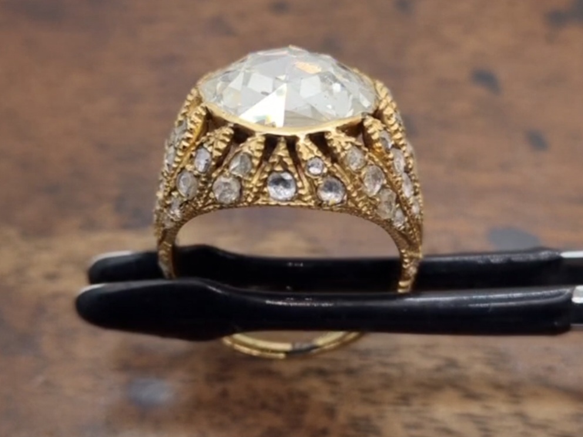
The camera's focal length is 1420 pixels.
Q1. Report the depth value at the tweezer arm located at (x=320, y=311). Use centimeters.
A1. 11.4

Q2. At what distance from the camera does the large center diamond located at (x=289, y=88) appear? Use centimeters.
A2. 10.8

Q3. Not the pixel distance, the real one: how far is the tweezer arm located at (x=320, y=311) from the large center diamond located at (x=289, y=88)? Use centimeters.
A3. 1.8

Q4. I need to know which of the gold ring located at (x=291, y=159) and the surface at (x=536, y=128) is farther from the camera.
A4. surface at (x=536, y=128)

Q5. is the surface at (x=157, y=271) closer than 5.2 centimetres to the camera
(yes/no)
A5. no

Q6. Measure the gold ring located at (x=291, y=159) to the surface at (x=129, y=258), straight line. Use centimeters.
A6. 2.1

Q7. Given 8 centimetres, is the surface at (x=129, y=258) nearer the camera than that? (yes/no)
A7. no

